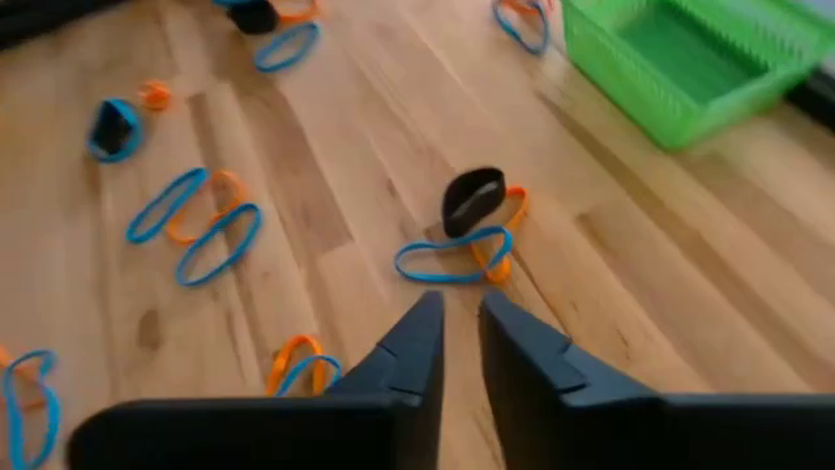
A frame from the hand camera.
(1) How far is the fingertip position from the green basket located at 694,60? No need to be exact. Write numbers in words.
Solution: Thirty-three centimetres.
